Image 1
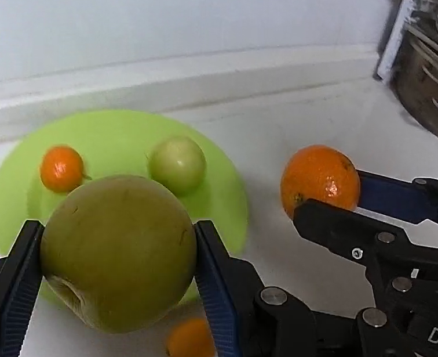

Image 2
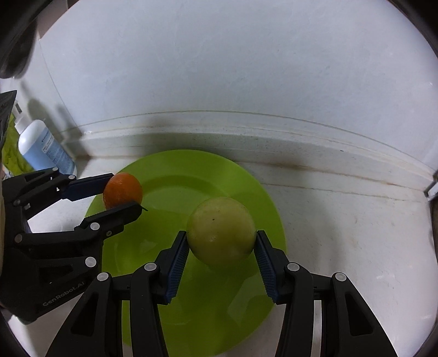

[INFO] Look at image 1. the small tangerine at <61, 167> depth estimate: 26.3 cm.
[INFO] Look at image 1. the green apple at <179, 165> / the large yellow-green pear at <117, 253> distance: 20.5 cm.
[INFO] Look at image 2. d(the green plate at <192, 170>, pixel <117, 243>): 11.7 cm.
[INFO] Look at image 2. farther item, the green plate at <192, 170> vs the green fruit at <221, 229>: The green plate.
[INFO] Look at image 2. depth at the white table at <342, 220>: 16.0 cm.
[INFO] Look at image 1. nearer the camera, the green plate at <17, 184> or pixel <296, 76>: The green plate at <17, 184>.
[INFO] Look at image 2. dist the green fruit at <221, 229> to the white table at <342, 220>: 15.8 cm.
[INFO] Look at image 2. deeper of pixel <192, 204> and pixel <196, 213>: Pixel <192, 204>.
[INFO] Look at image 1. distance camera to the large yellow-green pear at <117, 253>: 8.9 cm.
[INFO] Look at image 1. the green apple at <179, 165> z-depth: 29.2 cm.
